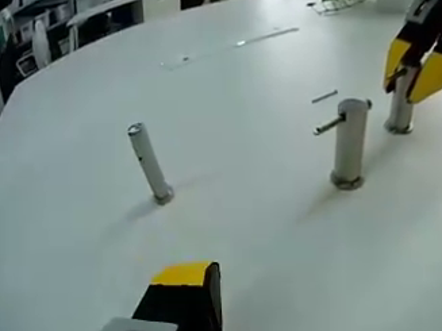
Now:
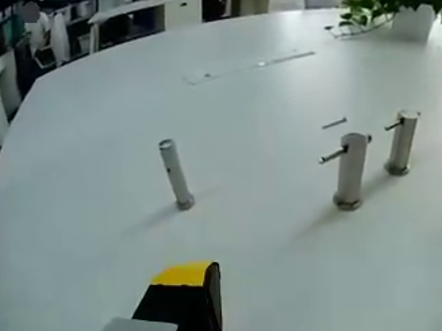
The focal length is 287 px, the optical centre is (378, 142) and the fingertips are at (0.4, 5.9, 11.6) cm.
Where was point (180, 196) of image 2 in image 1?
[157, 189]
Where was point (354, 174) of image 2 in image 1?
[354, 147]
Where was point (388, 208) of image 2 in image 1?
[393, 183]
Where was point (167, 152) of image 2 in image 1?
[136, 138]
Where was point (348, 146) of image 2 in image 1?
[345, 114]
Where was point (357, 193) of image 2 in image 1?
[358, 169]
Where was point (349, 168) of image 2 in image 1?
[347, 140]
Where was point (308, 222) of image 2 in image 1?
[304, 205]
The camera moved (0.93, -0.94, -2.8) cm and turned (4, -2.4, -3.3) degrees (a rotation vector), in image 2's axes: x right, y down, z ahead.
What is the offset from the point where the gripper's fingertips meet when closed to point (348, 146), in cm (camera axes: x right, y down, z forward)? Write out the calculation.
Same point in image 1: (345, 114)
Lens distortion: too large to triangulate
Depth ≈ 20.9 cm
Right of the camera = (x - centre x) × depth / focal length = (348 - 378) × 20.9 / 287 = -2.2 cm
Down from the camera = (y - centre y) × depth / focal length = (146 - 142) × 20.9 / 287 = 0.3 cm
Offset = (right, down, depth) - fingertips = (-2.2, 0.3, 20.9) - (0.4, 5.9, 11.6) = (-2.6, -5.6, 9.3) cm
Between the fingers? no
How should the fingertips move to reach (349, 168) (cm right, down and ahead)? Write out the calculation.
Same point in image 1: (347, 140)
Lens distortion: small
Without the rotation = (347, 140) rotated by (-4, 2.4, 3.3) degrees = (359, 159)
Shift in x = 359 - 349 = 10 px
Pixels from centre = 359 - 378 = -19 px
Depth = (focal length × move right - pixels from centre × move ahead) / shift = (287 × 0.93 - (-19) × (-2.8)) / 10 = (266.91 - 53.2) / 10 = 213.71 / 10 = 21.4 cm
Right of the camera = (x - centre x) × depth / focal length = (349 - 378) × 21.4 / 287 = -2.2 cm
Down from the camera = (y - centre y) × depth / focal length = (168 - 142) × 21.4 / 287 = 1.9 cm
Offset = (right, down, depth) - fingertips = (-2.2, 1.9, 21.4) - (0.4, 5.9, 11.6) = (-2.6, -4.0, 9.8) cm
Between the fingers? no
